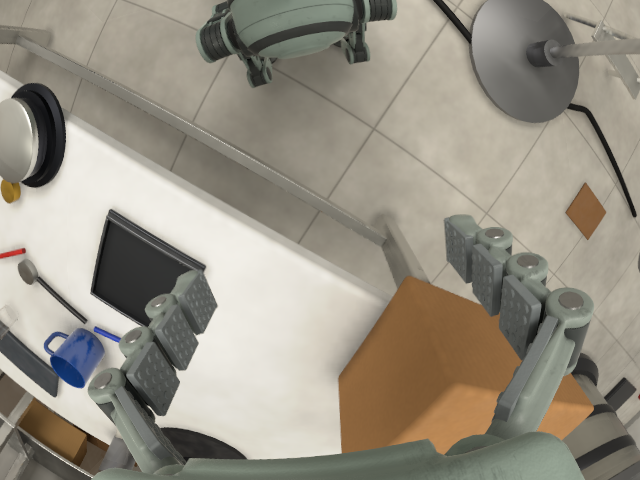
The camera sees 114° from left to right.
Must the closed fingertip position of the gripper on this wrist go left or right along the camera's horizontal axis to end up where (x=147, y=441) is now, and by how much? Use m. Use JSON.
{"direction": "left", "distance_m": 0.044}

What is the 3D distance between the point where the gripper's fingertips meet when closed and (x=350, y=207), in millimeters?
1103

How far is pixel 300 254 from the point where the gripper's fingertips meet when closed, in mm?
315

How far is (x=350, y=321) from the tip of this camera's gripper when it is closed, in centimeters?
37.0

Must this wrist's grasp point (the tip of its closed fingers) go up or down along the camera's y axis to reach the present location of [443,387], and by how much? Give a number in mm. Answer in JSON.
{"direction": "down", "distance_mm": 131}

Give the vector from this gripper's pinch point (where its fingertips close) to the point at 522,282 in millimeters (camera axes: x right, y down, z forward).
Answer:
(60, 1, -65)

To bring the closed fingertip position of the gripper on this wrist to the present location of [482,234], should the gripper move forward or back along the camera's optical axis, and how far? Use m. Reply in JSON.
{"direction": "back", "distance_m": 0.035}

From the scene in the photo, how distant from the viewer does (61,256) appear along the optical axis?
1.501 ft

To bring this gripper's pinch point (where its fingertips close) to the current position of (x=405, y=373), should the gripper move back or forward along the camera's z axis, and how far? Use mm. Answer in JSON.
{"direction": "forward", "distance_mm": 200}

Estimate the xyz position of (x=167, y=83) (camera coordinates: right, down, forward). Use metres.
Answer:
(-0.581, -0.597, 1.035)

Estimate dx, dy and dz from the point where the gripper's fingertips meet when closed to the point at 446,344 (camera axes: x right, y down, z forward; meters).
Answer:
(0.137, 0.103, 0.173)

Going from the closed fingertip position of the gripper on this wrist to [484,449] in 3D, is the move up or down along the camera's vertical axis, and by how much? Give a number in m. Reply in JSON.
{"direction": "down", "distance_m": 0.018}

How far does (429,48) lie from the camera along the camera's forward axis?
98.4cm

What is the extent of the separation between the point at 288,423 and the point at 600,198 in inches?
67.28

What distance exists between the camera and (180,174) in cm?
118.3

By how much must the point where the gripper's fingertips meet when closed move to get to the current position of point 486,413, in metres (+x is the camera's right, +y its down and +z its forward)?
(0.179, 0.176, 0.133)

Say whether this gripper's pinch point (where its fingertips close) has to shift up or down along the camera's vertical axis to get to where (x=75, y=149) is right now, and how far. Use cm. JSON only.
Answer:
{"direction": "up", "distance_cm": 15.1}

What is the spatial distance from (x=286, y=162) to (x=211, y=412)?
0.88m

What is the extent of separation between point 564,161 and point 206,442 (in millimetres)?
1687

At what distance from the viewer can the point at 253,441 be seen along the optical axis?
652 mm
